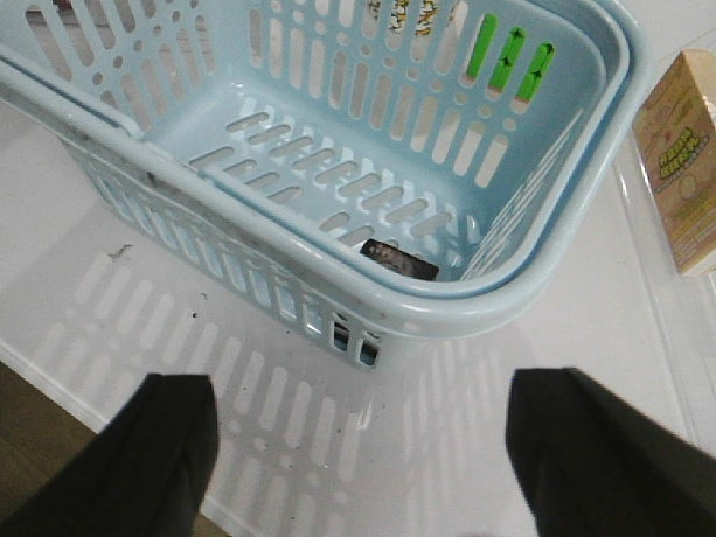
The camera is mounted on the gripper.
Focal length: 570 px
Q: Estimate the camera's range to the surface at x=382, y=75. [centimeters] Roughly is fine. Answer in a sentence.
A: Looking through the camera, the surface at x=382, y=75 is about 41cm away.
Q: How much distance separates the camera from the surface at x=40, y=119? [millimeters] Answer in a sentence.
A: The camera sees the surface at x=40, y=119 at a depth of 257mm.
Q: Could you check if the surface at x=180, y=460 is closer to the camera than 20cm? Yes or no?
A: Yes.
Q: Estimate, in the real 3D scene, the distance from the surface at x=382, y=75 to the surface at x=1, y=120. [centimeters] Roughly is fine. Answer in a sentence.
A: From the surface at x=382, y=75 to the surface at x=1, y=120 it is 31cm.
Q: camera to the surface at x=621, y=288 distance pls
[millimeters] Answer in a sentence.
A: The camera is separated from the surface at x=621, y=288 by 444mm.
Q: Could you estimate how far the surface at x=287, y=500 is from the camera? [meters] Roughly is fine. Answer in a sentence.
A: The camera is separated from the surface at x=287, y=500 by 0.35m.
